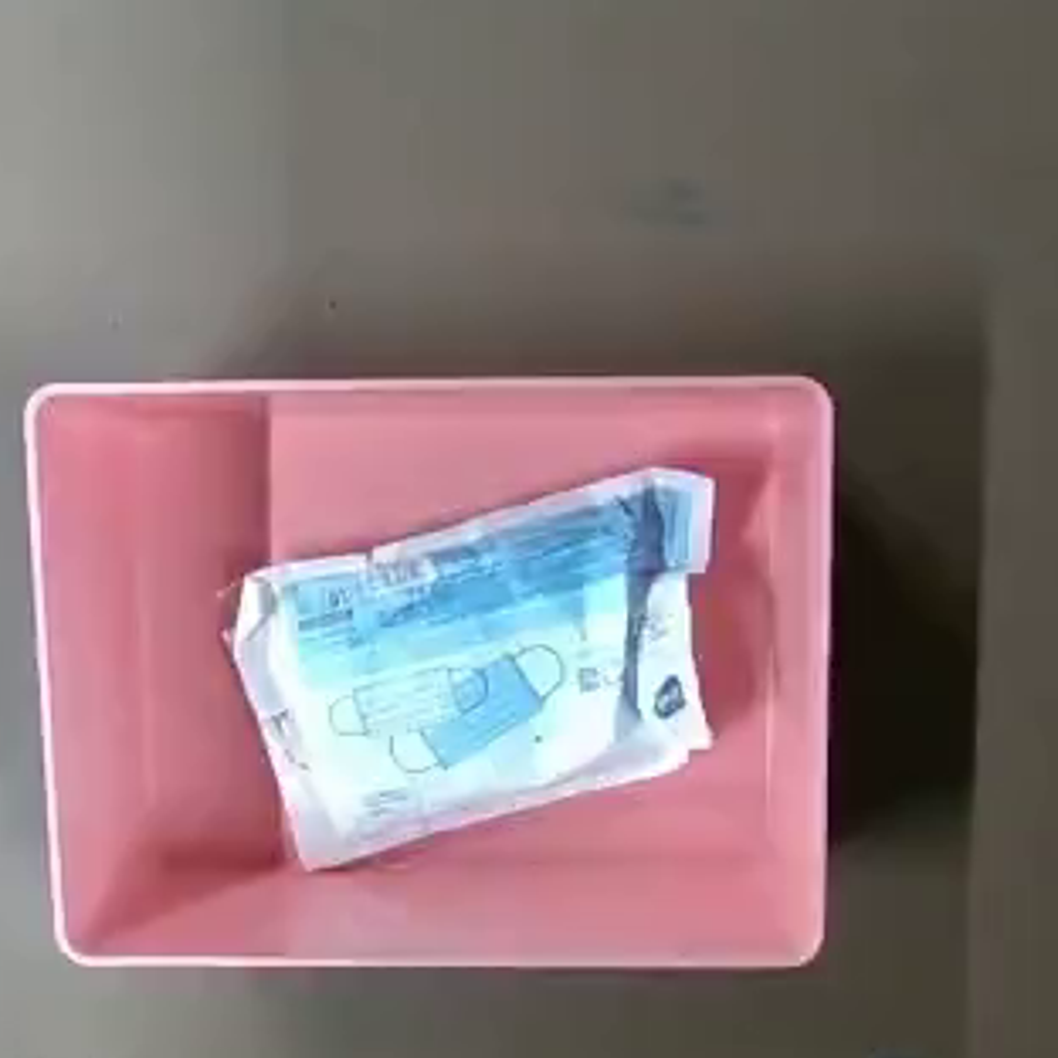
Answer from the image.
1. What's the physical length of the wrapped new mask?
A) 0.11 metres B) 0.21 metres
B
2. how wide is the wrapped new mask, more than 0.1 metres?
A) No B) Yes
B
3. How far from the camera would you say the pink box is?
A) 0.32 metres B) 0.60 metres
B
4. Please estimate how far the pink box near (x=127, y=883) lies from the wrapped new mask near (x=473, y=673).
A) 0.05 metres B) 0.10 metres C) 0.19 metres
C
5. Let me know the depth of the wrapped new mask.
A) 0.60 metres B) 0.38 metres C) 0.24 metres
A
